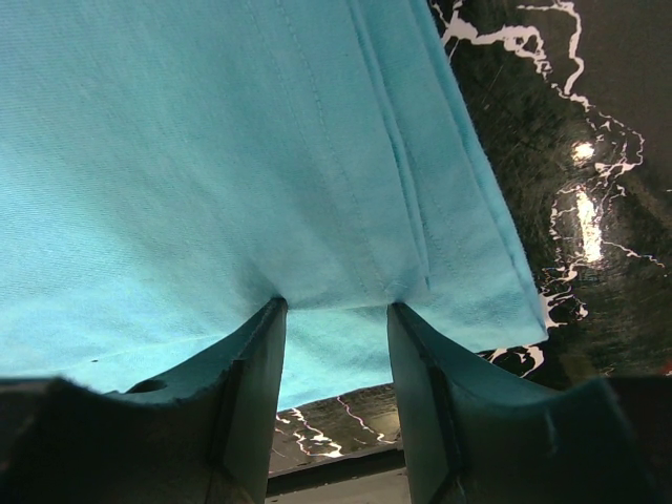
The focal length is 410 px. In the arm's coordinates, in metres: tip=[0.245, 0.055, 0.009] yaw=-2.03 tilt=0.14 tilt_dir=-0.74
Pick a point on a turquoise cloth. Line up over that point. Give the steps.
Turquoise cloth: pixel (211, 158)
Spot straight below the gripper: (335, 309)
Offset right in the picture ≈ -0.031 m
Offset up in the picture ≈ 0.064 m
Picture right, in the arm's axes = (cos(yaw), sin(yaw)) = (cos(-2.03), sin(-2.03)) = (-0.443, -0.896)
Picture up, in the arm's axes = (-sin(yaw), cos(yaw)) = (0.896, -0.443)
Move = offset right × picture right + offset up × picture up = -0.031 × (-0.443, -0.896) + 0.064 × (0.896, -0.443) = (0.071, -0.001) m
Target = tip + move = (0.245, 0.055) + (0.071, -0.001) = (0.316, 0.054) m
Distance to move = √(0.071² + (-0.001)²) = 0.071 m
Lined up already (within 0.02 m)? 0.071 ≥ 0.02, so no
